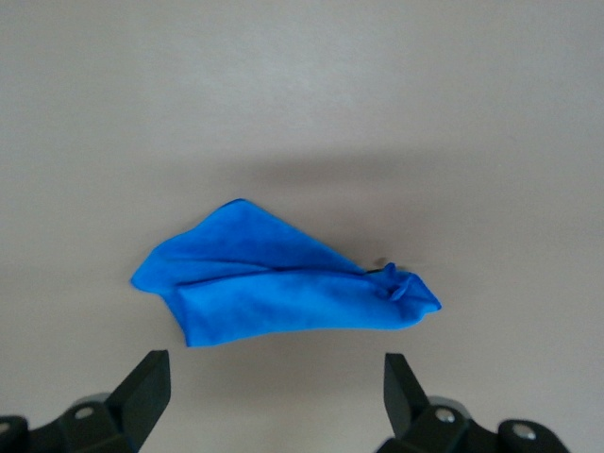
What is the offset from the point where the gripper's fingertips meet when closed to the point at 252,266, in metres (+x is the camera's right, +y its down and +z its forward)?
(-0.047, -0.017, 0.243)

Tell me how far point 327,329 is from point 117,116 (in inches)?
12.97

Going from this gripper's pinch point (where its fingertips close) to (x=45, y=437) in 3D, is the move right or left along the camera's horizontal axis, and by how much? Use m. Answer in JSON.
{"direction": "left", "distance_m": 0.062}

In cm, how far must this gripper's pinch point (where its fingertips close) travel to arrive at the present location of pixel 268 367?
31.5

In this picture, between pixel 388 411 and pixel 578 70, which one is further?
pixel 578 70

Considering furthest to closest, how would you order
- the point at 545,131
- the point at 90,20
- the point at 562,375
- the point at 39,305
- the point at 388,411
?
the point at 562,375
the point at 39,305
the point at 545,131
the point at 90,20
the point at 388,411

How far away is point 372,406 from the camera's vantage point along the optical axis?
473 mm

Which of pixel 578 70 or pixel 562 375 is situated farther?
pixel 562 375

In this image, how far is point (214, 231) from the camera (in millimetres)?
397

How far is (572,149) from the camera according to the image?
0.383m

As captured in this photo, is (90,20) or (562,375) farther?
(562,375)

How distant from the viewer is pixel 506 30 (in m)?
0.349

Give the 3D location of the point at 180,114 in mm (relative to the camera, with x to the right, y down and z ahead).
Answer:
(-124, -114, 366)

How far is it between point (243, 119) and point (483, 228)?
288 millimetres

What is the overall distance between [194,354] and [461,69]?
43.6cm

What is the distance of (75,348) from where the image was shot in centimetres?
44.0

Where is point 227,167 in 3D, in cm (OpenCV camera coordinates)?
(-8.0, -6.3, 38.2)

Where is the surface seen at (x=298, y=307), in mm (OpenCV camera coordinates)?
(-6, 88, 405)

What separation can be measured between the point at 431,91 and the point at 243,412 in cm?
44.4

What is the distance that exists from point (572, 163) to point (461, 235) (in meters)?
0.137

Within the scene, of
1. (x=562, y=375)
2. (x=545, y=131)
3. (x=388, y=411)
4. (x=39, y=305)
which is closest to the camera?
(x=388, y=411)

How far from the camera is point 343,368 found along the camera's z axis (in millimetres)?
458

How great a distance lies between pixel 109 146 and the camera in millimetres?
373

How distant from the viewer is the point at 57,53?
347mm

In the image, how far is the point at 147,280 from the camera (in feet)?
1.313

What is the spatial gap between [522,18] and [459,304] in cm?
30.6

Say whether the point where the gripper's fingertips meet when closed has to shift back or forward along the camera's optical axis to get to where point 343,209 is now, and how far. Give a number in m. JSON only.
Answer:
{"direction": "forward", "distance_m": 0.236}
